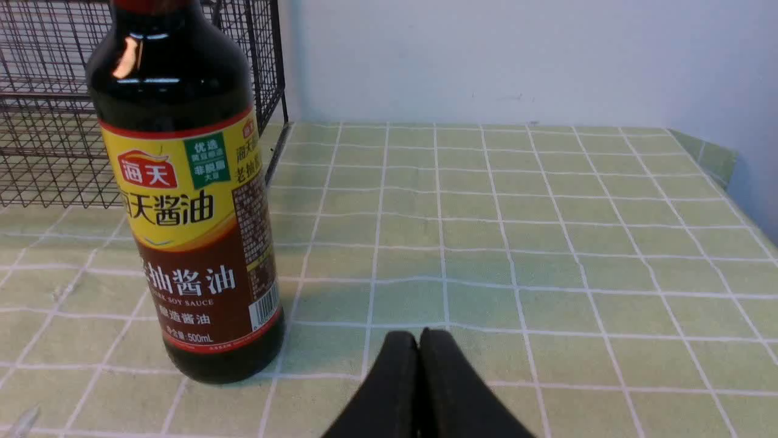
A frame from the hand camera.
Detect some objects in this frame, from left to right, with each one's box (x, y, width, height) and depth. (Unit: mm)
- black wire mesh basket: [0, 0, 288, 207]; 498 mm
- soy sauce bottle: [86, 0, 198, 383]; 200 mm

